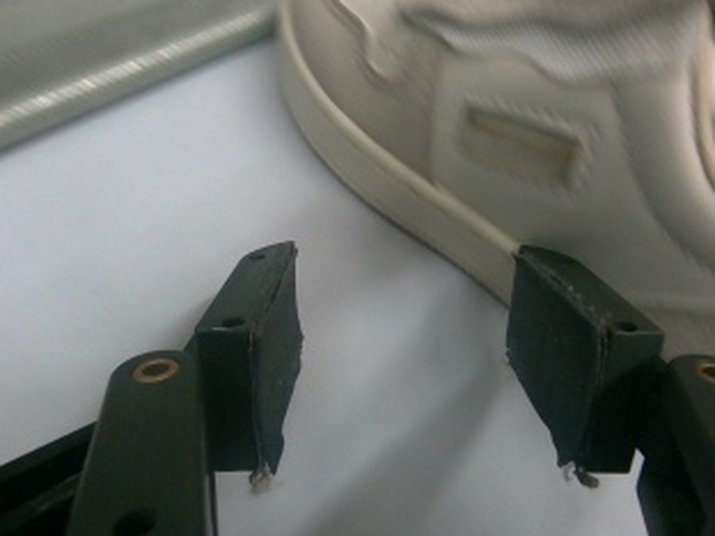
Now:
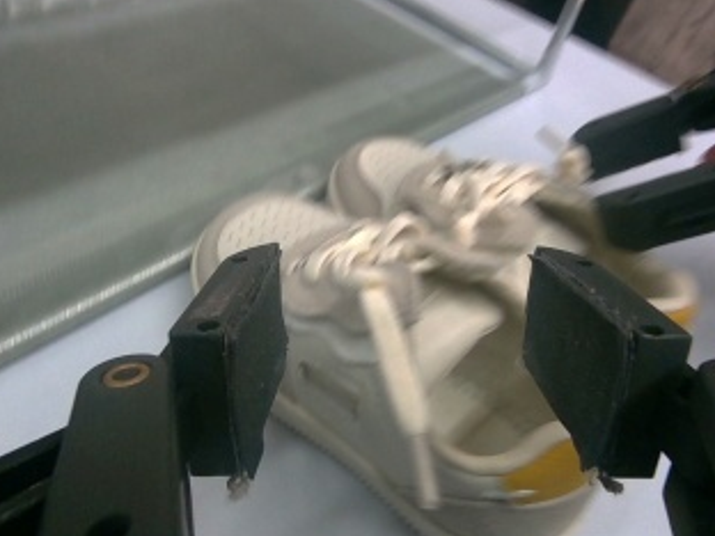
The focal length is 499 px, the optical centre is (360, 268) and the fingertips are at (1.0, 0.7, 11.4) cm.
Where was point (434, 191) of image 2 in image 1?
out of view
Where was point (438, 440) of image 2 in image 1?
out of view
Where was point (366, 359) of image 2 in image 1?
[608, 69]
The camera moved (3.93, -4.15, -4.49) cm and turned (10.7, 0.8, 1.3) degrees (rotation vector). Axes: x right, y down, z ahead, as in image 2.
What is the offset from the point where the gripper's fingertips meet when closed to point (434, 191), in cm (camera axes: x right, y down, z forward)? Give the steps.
Match in image 1: out of view, so can't triangulate
Depth by eye: about 17.3 cm
Right of the camera = (x - centre x) * depth / focal length = (434 - 360) * 17.3 / 499 = 2.6 cm
Down from the camera = (y - centre y) * depth / focal length = (191 - 268) * 17.3 / 499 = -2.7 cm
From the fingertips = (right, down, depth) - fingertips = (2.6, -2.7, 17.3) - (1.0, 0.7, 11.4) = (1.6, -3.4, 5.9) cm
Between the fingers? no
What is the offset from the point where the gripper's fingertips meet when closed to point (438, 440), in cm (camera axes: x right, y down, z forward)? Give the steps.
Match in image 1: out of view, so can't triangulate
Depth by eye: about 12.7 cm
Right of the camera = (x - centre x) * depth / focal length = (438 - 360) * 12.7 / 499 = 2.0 cm
Down from the camera = (y - centre y) * depth / focal length = (440 - 268) * 12.7 / 499 = 4.4 cm
From the fingertips = (right, down, depth) - fingertips = (2.0, 4.4, 12.7) - (1.0, 0.7, 11.4) = (1.0, 3.7, 1.3) cm
Between the fingers? no
